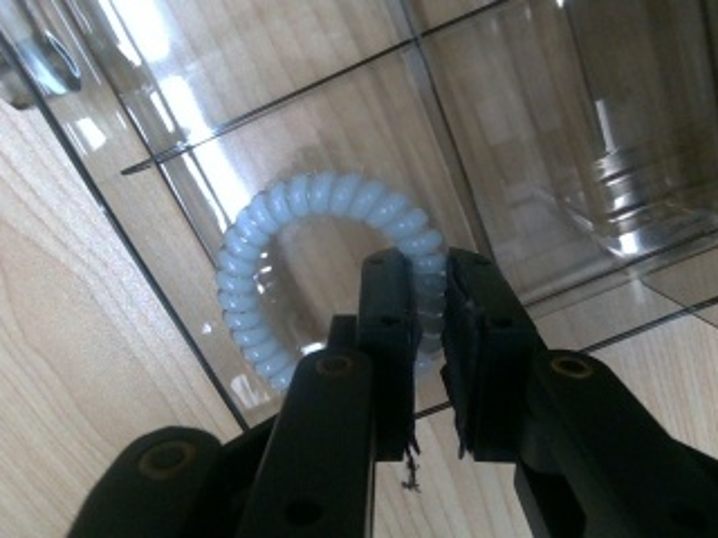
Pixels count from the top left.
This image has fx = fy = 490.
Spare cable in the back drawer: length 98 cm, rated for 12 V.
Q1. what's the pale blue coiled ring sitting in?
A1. a clear divided container

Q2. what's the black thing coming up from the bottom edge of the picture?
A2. It's a two-jaw gripper.

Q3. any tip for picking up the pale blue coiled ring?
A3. squeeze lightly, lift straight up

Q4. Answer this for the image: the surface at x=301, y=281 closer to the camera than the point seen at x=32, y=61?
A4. nope

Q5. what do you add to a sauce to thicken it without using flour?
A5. a cornstarch slurry

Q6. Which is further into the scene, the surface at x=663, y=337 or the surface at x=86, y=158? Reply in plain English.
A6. The surface at x=663, y=337 is further.

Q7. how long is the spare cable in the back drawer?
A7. The spare cable is 98 cm long.

